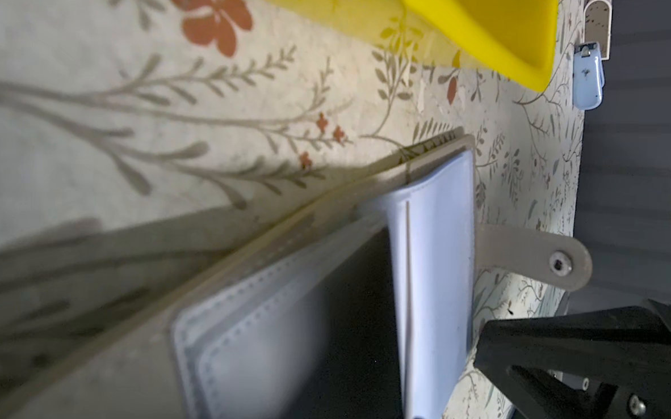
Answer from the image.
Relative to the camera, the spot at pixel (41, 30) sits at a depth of 5.5 cm.
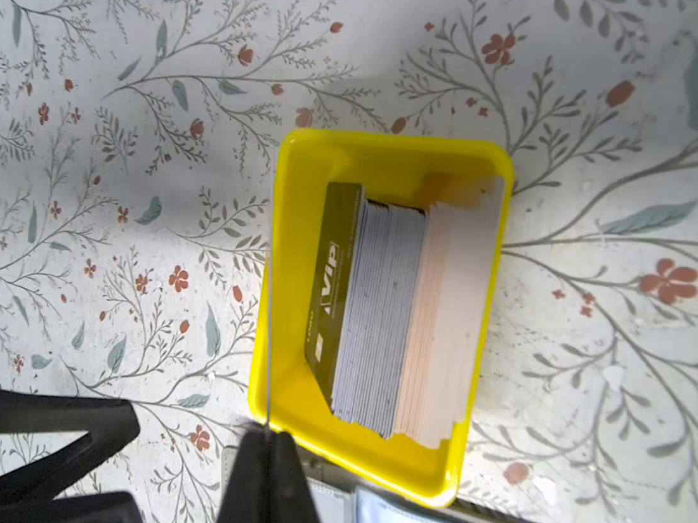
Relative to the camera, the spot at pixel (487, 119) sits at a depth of 19.8 cm.
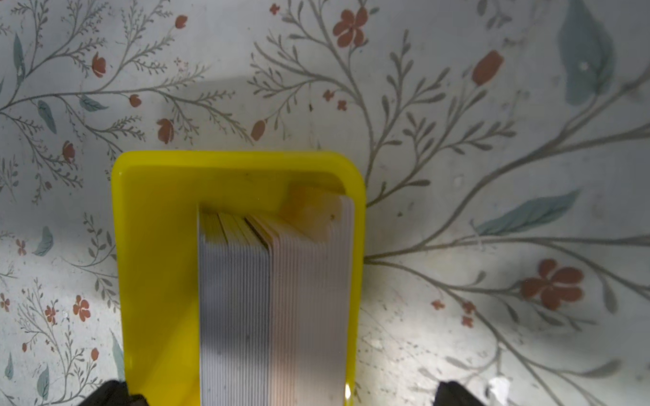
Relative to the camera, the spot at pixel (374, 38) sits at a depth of 12.2 cm.
